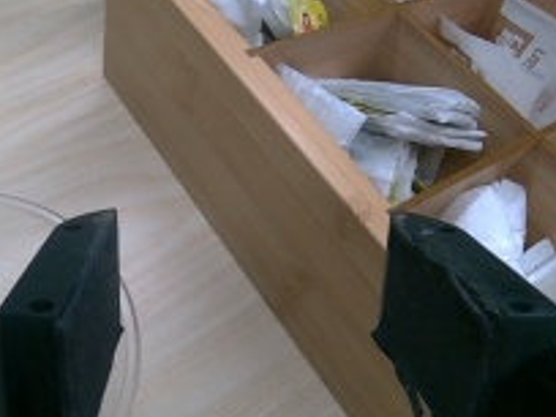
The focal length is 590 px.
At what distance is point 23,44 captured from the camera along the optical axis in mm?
273

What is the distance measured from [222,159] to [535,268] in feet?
0.362

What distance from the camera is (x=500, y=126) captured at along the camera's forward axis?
211 mm

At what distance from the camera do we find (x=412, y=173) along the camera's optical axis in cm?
21.0

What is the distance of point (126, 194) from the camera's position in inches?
9.41

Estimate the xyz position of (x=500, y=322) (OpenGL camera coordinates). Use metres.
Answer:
(0.027, -0.014, -0.076)

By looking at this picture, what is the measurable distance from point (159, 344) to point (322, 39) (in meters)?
0.122

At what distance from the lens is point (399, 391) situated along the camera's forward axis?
18.0cm

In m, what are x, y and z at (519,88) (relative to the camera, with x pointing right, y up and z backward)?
(0.092, 0.046, -0.242)

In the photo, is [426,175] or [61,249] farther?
[426,175]

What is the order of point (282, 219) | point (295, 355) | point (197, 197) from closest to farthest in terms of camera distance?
point (282, 219) < point (295, 355) < point (197, 197)

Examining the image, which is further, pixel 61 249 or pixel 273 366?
pixel 273 366

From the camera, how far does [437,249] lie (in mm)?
93

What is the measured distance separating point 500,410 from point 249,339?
0.146 meters

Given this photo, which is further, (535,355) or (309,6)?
(309,6)

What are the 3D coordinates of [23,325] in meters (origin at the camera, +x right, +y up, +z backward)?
(-0.031, -0.014, -0.068)

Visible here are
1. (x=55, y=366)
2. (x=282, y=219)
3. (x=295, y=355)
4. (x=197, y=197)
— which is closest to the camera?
(x=55, y=366)

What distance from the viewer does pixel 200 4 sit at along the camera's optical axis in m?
0.202

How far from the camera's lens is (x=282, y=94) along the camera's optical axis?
0.610 feet

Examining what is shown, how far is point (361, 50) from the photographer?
23.1 centimetres

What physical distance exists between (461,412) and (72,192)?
189 millimetres

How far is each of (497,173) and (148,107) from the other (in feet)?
0.450

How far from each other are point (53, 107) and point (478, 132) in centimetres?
17.4
